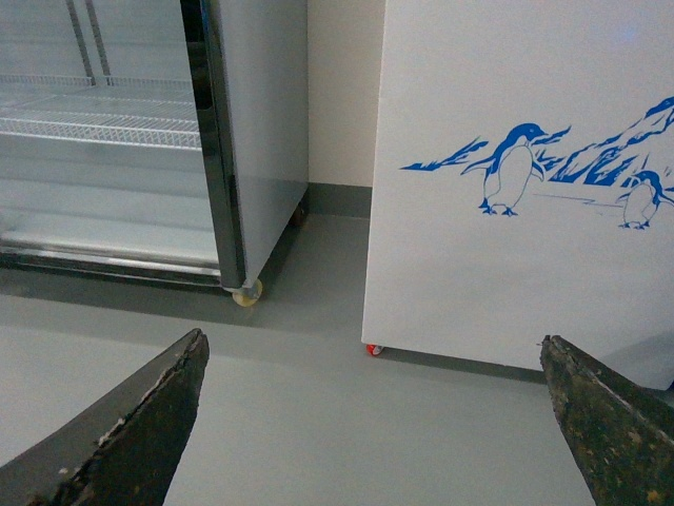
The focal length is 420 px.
Which of the point at (454, 241) and the point at (112, 466) is at the greater distance from the camera?
Farther: the point at (454, 241)
Camera-to-point at (477, 178) range?
Looks like 21.4 in.
For the point at (600, 345) and the point at (625, 403), how much farther from the camera is the first?
That's about 21.6 in.
Which of the point at (594, 460) and the point at (522, 128) is at the front, depth-wise?
Should be the point at (594, 460).
